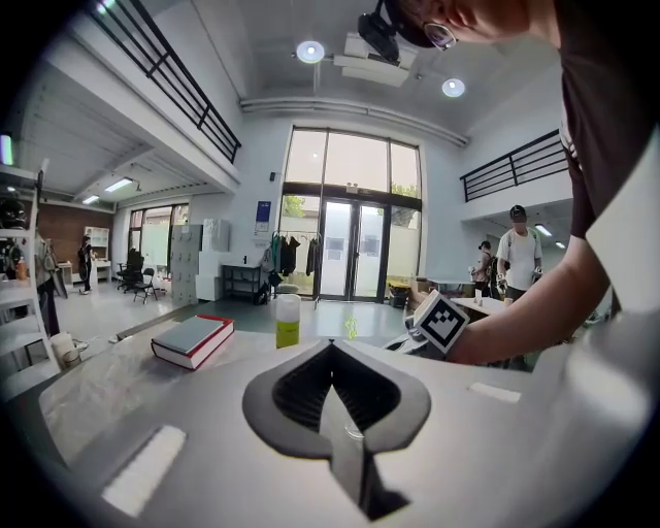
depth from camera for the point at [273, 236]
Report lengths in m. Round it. 3.12 m.
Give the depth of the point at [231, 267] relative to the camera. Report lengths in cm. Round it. 290 cm.
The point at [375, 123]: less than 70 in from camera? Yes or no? No.
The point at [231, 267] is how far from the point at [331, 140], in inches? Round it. 153 in.
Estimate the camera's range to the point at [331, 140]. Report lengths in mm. 3426 mm.
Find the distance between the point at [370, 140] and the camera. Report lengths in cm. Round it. 349 cm.
